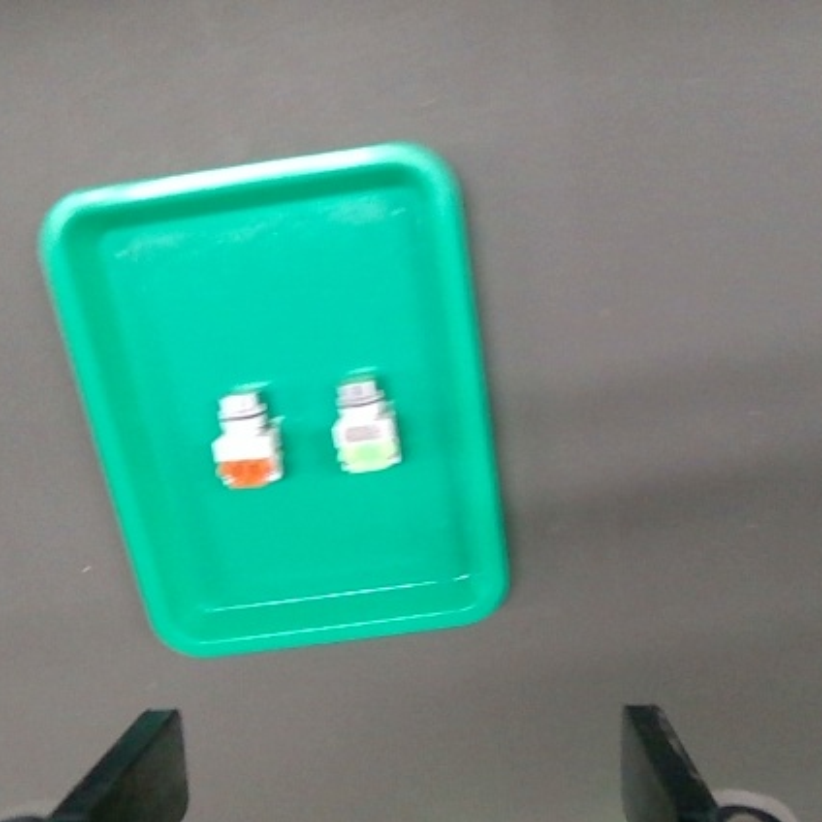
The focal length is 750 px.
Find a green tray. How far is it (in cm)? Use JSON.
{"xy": [289, 276], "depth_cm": 50.2}
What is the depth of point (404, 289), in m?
0.51
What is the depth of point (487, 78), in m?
0.47
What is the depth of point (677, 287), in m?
0.51
